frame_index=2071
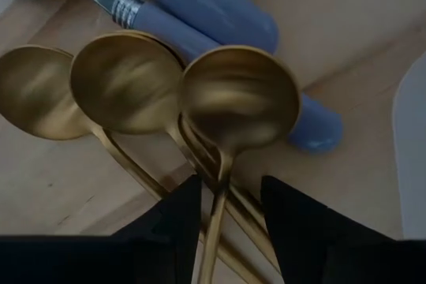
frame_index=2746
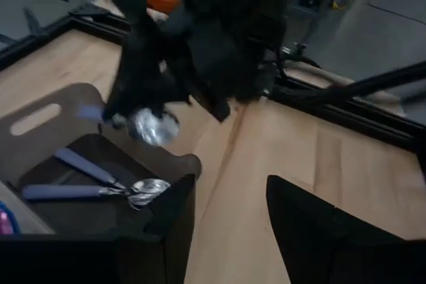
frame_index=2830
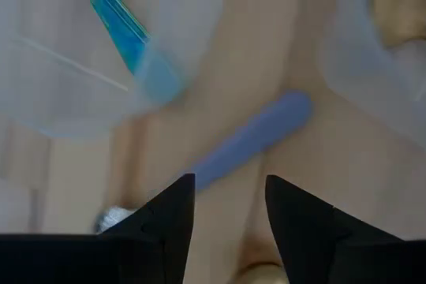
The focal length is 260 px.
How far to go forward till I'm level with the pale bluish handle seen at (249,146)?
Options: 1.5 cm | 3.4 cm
3.4 cm

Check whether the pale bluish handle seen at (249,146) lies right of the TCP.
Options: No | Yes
Yes

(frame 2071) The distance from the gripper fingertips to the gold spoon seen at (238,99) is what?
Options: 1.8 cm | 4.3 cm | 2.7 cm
4.3 cm

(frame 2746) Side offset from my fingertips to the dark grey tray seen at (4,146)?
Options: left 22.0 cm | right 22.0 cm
left 22.0 cm

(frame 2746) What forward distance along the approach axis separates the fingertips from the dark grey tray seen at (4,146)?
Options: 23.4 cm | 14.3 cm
14.3 cm

